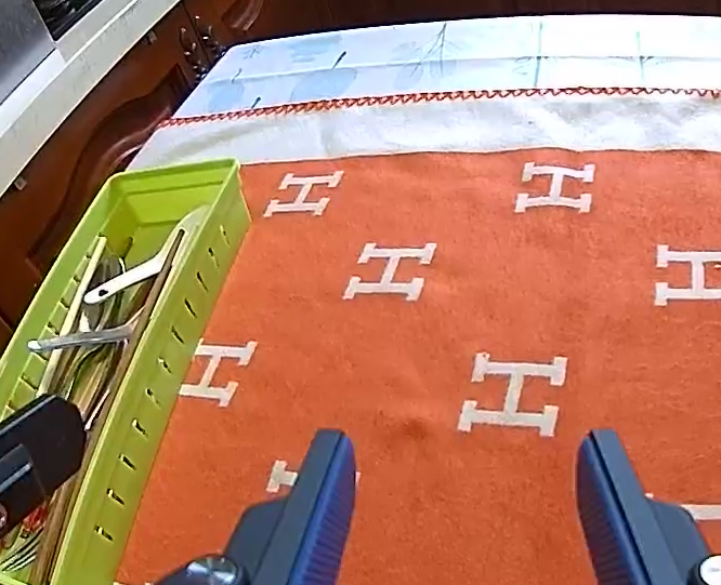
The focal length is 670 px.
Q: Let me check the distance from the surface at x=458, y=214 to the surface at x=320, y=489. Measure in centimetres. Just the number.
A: 31.8
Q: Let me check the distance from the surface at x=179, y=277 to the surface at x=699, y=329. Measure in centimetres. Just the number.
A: 28.2
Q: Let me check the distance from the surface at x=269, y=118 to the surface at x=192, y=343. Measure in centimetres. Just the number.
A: 23.5
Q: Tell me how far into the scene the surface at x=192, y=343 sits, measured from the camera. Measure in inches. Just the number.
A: 15.3
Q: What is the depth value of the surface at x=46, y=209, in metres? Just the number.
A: 0.561
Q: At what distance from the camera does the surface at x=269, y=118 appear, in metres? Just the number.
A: 0.544
